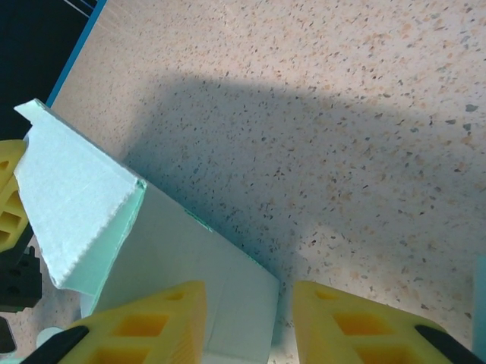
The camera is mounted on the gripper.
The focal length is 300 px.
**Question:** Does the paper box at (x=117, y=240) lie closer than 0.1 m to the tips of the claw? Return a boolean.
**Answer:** true

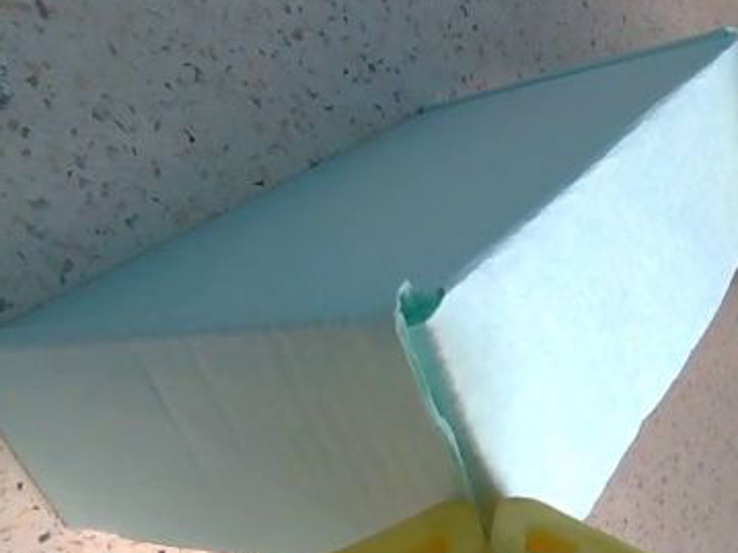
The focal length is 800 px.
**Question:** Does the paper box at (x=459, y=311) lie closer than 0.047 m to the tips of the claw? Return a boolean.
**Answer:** true

